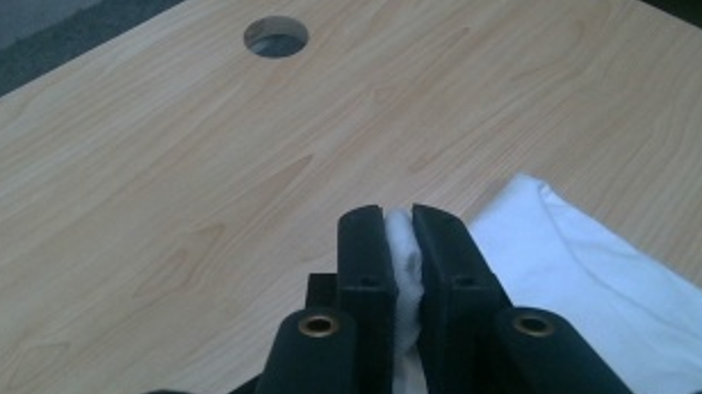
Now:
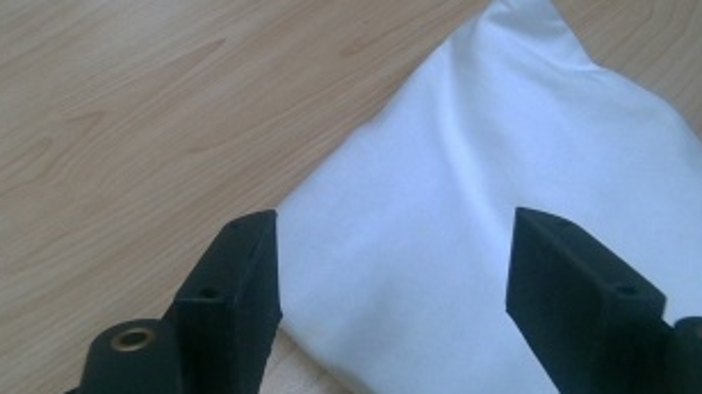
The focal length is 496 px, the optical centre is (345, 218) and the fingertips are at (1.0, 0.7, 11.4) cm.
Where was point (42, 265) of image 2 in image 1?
[201, 361]
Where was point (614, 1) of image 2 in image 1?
[621, 120]
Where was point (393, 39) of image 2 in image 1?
[449, 156]
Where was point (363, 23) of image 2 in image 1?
[424, 140]
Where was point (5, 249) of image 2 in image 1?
[170, 348]
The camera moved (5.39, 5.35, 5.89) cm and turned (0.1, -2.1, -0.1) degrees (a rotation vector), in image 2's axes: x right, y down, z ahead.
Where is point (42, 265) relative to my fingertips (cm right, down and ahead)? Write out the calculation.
Match in image 1: (201, 361)
Lens distortion: small
Corrected for the turn = (201, 361) rotated by (-0.1, 2.1, 0.1) degrees = (220, 360)
Shift in x = 220 - 42 = 178 px
Pixels from centre = 220 - 345 = -125 px
Depth = (focal length · move right - pixels from centre · move ahead) / shift = (496 · 5.39 - (-125) · 5.89) / 178 = (2673.44 - (-736.25)) / 178 = 3409.69 / 178 = 19.2 cm
Right of the camera = (x - centre x) · depth / focal length = (42 - 345) · 19.2 / 496 = -11.7 cm
Down from the camera = (y - centre y) · depth / focal length = (265 - 218) · 19.2 / 496 = 1.8 cm
Offset = (right, down, depth) - fingertips = (-11.7, 1.8, 19.2) - (1.0, 0.7, 11.4) = (-12.7, 1.1, 7.8) cm
Would the fingertips close on that exact spot? no
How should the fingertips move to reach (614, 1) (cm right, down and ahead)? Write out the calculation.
Match in image 1: (621, 120)
Lens distortion: small
Corrected for the turn = (621, 120) rotated by (-0.1, 2.1, 0.1) degrees = (645, 119)
Shift in y = 119 - 1 = 118 px
Pixels from centre = 119 - 218 = -99 px
Depth = (focal length · move down - pixels from centre · move ahead) / shift = (496 · 5.35 - (-99) · 5.89) / 118 = (2653.6 - (-583.11)) / 118 = 3236.71 / 118 = 27.4 cm
Right of the camera ≈ 15.0 cm
Down from the camera ≈ -12.2 cm
Offset = (right, down, depth) - fingertips = (15.0, -12.2, 27.4) - (1.0, 0.7, 11.4) = (14.0, -12.9, 16.0) cm
Would the fingertips close on that exact spot? no
